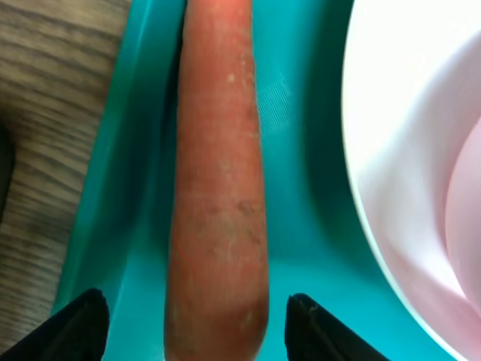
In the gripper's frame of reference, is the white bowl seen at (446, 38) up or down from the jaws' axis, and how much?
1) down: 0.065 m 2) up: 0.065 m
2)
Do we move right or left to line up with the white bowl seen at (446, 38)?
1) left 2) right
2)
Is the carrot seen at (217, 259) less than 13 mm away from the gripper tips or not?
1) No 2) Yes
1)
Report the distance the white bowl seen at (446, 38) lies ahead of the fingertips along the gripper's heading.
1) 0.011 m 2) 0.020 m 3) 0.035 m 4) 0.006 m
3)
